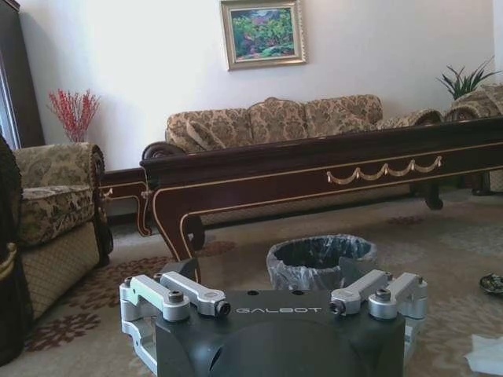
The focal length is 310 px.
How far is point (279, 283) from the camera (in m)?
0.588
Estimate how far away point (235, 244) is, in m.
1.750
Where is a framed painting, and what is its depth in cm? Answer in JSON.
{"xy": [263, 33], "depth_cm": 300.5}
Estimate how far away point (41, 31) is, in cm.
273.2
